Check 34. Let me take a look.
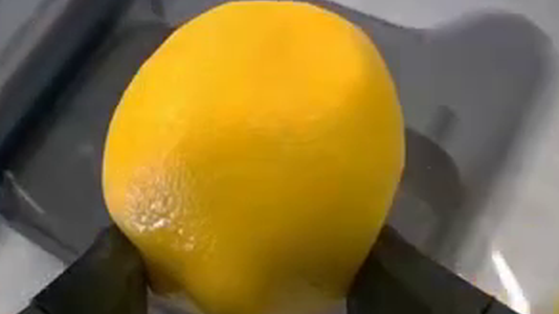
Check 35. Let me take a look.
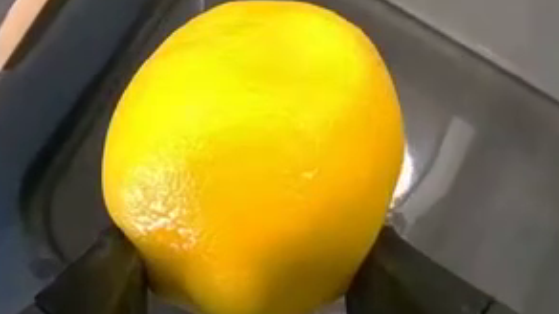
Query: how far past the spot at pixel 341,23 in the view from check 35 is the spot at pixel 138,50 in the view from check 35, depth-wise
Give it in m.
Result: 0.082 m more distance.
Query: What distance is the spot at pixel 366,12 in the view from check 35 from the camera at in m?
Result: Its depth is about 0.197 m.
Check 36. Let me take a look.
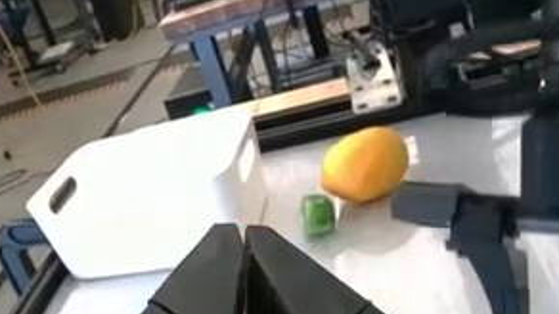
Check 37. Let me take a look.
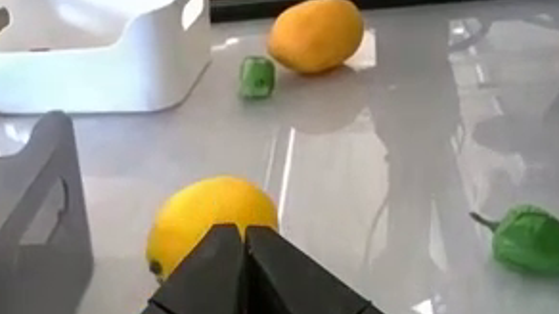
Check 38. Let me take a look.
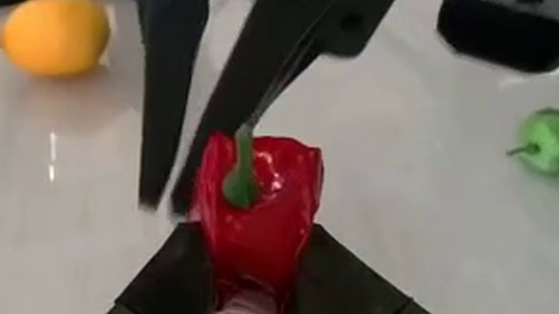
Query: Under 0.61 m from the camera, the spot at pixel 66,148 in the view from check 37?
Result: Yes
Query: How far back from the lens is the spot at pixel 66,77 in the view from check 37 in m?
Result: It's 0.456 m away.
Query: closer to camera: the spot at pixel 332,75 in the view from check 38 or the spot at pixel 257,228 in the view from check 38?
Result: Should be the spot at pixel 257,228 in the view from check 38.
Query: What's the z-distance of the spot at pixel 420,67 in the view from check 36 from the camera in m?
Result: Around 0.651 m.
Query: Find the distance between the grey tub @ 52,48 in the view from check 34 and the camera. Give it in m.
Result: 0.259 m or so.
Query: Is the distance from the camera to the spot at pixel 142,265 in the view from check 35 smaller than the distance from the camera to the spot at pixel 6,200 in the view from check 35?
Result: Yes
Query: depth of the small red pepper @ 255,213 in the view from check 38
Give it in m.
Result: Around 0.096 m.
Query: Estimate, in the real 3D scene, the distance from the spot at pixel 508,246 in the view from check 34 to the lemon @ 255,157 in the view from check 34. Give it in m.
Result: approx 0.195 m
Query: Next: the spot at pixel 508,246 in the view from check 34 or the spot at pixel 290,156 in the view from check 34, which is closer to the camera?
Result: The closer one is the spot at pixel 290,156 in the view from check 34.
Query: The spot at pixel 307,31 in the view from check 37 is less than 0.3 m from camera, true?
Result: No
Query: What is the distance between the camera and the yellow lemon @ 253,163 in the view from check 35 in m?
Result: 0.086 m from the camera.
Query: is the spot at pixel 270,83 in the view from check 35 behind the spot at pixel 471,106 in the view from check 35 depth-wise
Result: No
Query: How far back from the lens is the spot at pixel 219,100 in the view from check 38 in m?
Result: Roughly 0.127 m from the viewpoint.
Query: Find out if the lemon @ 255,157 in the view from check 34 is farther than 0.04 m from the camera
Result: Yes
